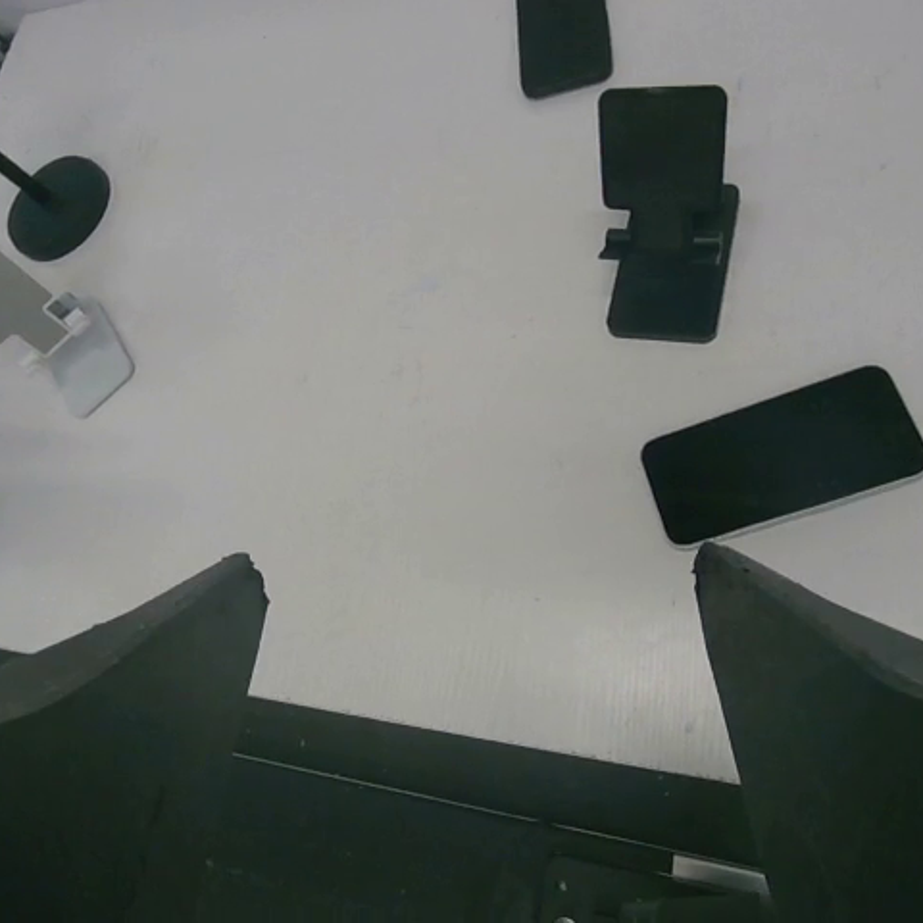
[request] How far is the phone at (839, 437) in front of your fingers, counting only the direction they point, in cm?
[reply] 19.9 centimetres.
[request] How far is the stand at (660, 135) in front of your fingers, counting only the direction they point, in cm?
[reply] 31.5 centimetres.
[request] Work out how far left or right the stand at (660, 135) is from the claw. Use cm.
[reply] 9.6 centimetres to the right.
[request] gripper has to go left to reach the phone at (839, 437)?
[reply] No.
